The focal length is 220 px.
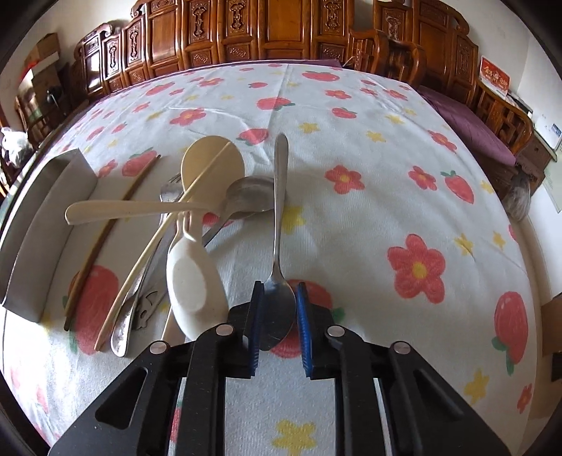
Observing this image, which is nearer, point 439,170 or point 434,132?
point 439,170

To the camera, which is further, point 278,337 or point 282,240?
point 282,240

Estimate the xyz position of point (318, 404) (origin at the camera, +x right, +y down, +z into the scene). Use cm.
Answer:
(2.2, 9.4, 9.3)

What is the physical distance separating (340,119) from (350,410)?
0.939 feet

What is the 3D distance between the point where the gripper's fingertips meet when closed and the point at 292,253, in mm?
30

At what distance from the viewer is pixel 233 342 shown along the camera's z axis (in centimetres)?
7.5

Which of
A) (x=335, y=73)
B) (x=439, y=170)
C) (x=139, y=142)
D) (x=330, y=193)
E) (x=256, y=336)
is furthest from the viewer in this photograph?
(x=335, y=73)

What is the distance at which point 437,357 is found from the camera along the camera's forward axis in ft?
0.33

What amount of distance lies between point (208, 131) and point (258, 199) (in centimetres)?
14.1

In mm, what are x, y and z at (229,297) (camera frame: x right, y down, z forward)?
(-31, 38, 128)

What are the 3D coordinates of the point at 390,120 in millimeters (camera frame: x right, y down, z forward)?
(159, -167, 250)

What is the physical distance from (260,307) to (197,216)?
75 mm

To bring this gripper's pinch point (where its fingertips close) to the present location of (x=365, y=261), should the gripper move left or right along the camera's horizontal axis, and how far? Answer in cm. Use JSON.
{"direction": "right", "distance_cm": 5.7}

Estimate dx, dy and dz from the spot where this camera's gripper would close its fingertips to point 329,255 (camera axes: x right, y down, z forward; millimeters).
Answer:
(32, -24, 13)

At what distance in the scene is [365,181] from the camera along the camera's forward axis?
180 mm

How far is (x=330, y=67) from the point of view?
405mm

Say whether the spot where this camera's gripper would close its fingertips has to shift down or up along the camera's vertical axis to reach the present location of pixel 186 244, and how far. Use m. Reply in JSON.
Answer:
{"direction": "up", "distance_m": 0.032}

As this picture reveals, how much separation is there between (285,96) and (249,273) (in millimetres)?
277

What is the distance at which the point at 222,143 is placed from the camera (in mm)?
155

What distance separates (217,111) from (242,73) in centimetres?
20.6

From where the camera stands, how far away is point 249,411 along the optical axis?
91 millimetres

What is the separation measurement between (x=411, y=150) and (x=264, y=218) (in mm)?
200

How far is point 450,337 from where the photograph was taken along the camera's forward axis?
105mm

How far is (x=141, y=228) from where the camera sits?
15.6cm

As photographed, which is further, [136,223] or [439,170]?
[439,170]

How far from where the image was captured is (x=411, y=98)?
0.32 meters

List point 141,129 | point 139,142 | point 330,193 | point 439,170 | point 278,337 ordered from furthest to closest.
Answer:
point 141,129 → point 139,142 → point 439,170 → point 330,193 → point 278,337
